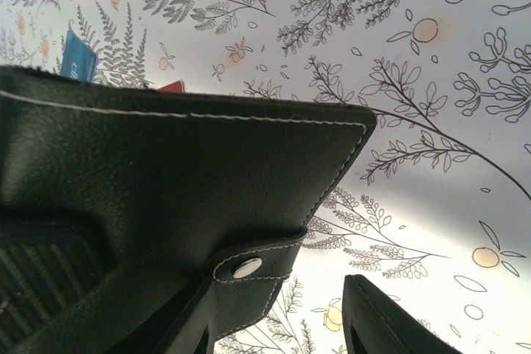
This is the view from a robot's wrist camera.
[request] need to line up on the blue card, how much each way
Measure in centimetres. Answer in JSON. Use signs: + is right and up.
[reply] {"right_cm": -17.6, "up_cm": 4.6}
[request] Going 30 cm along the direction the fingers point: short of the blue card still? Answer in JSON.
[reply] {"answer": false}
